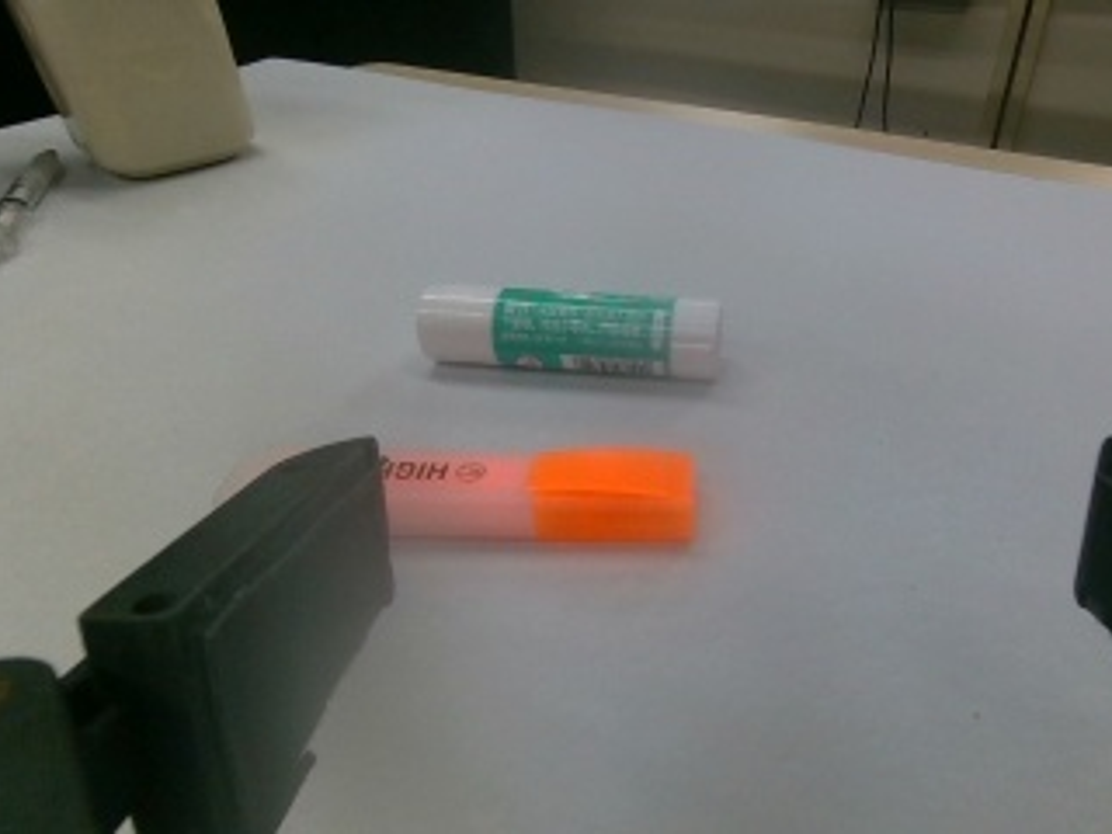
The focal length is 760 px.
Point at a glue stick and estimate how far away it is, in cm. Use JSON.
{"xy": [568, 331], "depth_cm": 23.4}
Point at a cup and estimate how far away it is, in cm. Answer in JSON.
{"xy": [140, 78], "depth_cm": 37.0}
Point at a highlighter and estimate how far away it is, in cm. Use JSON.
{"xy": [536, 498], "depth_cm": 18.3}
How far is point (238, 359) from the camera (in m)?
0.258
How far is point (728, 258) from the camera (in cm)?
31.3
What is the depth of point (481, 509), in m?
0.184
